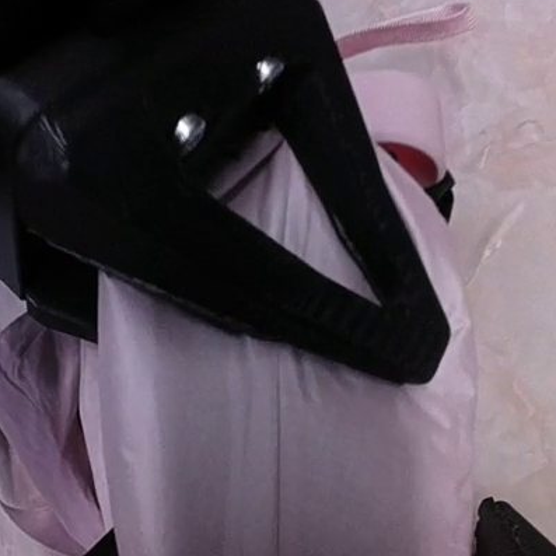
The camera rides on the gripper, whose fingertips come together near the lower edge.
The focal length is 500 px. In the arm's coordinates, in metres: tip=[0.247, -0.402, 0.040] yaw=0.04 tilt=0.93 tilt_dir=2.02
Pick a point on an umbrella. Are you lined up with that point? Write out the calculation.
Umbrella: pixel (283, 483)
Spot straight below the gripper: (318, 532)
Error right in the picture ≈ 0.005 m (measured parallel to the ground, though from here the point appears left of the landing spot)
Error up in the picture ≈ 0.012 m
Picture right, in the arm's axes = (cos(yaw), sin(yaw)) = (cos(0.04), sin(0.04)) = (0.999, 0.040)
Picture up, in the arm's axes = (-sin(yaw), cos(yaw)) = (-0.040, 0.999)
Move = error right · picture right + error up · picture up = 0.005 · (0.999, 0.040) + 0.012 · (-0.040, 0.999) = (0.005, 0.012) m
Goal = tip + move = (0.247, -0.402) + (0.005, 0.012) = (0.252, -0.390) m
Distance to move = √(0.005² + 0.012²) = 0.013 m
Lined up (within 0.02 m)? 0.013 < 0.02, so yes
